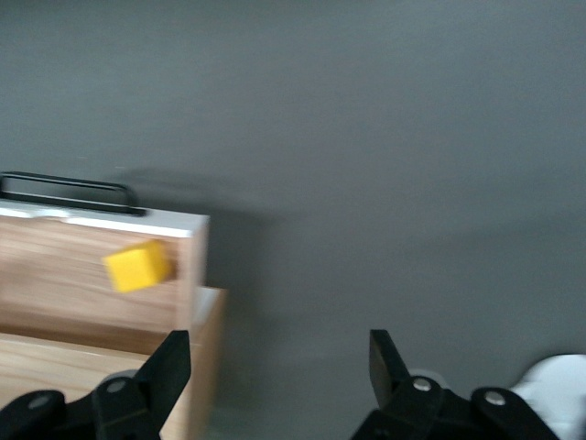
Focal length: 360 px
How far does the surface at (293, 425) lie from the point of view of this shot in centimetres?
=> Roughly 71.6 cm.
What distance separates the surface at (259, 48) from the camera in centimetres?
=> Roughly 51.9 cm.
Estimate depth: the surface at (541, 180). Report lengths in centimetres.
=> Roughly 57.7 cm.
